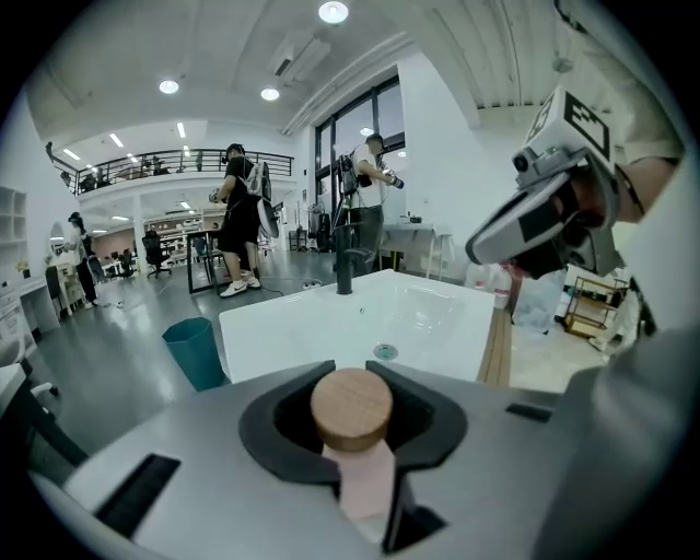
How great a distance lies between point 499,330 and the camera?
1304mm

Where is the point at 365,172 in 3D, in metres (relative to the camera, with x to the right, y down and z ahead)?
(0.152, -1.028, 1.415)

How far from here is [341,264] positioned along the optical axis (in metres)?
0.43

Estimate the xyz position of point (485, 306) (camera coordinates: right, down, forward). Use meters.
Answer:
(0.369, 0.075, 0.375)

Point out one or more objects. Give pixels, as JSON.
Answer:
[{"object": "round wooden cap", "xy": [352, 410]}]

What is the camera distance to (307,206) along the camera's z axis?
5.39 meters

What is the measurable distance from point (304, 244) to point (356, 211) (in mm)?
4572

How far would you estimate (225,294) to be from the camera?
5.290 ft

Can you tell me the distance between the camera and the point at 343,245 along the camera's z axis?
413 millimetres

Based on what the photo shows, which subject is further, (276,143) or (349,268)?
(276,143)

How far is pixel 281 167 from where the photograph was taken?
5.46 m

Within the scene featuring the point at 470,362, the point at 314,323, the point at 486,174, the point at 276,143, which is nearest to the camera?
the point at 470,362

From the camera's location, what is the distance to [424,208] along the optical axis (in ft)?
8.71

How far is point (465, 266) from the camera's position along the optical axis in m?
2.32

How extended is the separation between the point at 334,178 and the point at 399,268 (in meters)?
3.51

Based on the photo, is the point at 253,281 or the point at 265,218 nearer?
the point at 265,218

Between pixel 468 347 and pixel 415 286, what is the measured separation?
310 millimetres

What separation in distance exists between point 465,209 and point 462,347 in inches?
110.35
